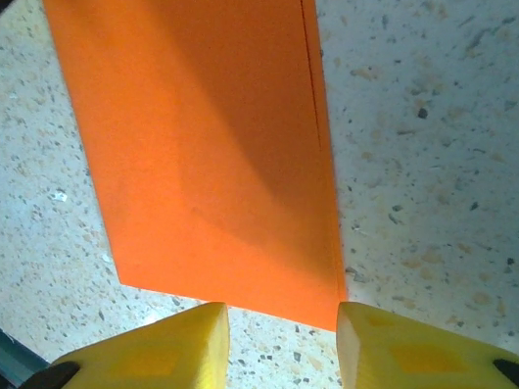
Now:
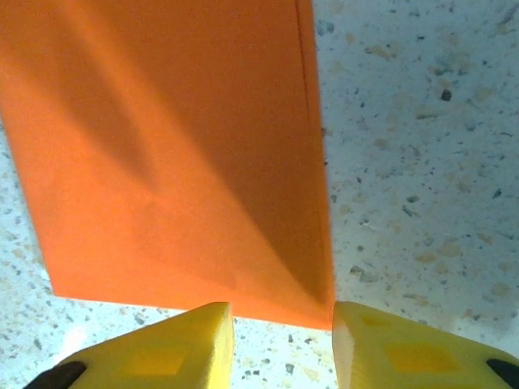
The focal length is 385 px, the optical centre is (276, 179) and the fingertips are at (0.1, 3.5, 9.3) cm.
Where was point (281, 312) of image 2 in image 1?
[289, 304]
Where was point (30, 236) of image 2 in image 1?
[95, 224]
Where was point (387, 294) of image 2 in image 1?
[378, 295]
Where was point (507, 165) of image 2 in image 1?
[482, 179]
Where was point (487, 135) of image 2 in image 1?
[461, 151]
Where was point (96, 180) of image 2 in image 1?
[151, 186]
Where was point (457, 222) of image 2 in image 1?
[438, 232]
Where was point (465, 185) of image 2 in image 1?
[444, 197]
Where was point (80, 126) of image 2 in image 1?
[140, 139]
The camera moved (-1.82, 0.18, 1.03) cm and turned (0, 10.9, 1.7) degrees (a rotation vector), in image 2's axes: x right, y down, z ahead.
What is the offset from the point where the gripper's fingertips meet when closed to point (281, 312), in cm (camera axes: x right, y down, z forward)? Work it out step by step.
Same point in image 1: (289, 304)
Lens distortion: small
Without the rotation = (289, 304) rotated by (0, -10.9, -1.7) degrees = (219, 306)
Disparity in x = 219 - 281 = -62 px
Pixels from centre = 219 - 276 = -57 px
Depth = (focal length * move right - pixels from centre * move ahead) / disparity = (385 * (-1.82) - (-57) * 1.03) / (-62) = (-700.7 - (-58.71)) / (-62) = -641.99 / (-62) = 10.4 cm
Right of the camera = (x - centre x) * depth / focal length = (281 - 276) * 10.4 / 385 = 0.1 cm
Down from the camera = (y - centre y) * depth / focal length = (312 - 179) * 10.4 / 385 = 3.6 cm
Offset = (right, down, depth) - fingertips = (0.1, 3.6, 10.4) - (0.1, 3.5, 9.3) = (0.0, 0.1, 1.1) cm
Between the fingers? maybe
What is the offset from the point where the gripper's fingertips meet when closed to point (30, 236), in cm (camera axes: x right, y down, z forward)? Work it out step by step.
Same point in image 1: (95, 224)
Lens distortion: small
Without the rotation = (95, 224) rotated by (0, -10.9, -1.7) degrees = (-3, 237)
Disparity in x = -3 - 30 = -33 px
Pixels from centre = -3 - 276 = -279 px
Depth = (focal length * move right - pixels from centre * move ahead) / disparity = (385 * (-1.82) - (-279) * 1.03) / (-33) = (-700.7 - (-287.37)) / (-33) = -413.33 / (-33) = 12.5 cm
Right of the camera = (x - centre x) * depth / focal length = (30 - 276) * 12.5 / 385 = -8.0 cm
Down from the camera = (y - centre y) * depth / focal length = (236 - 179) * 12.5 / 385 = 1.9 cm
Offset = (right, down, depth) - fingertips = (-8.0, 1.9, 12.5) - (0.1, 3.5, 9.3) = (-8.1, -1.6, 3.2) cm
Between the fingers? no
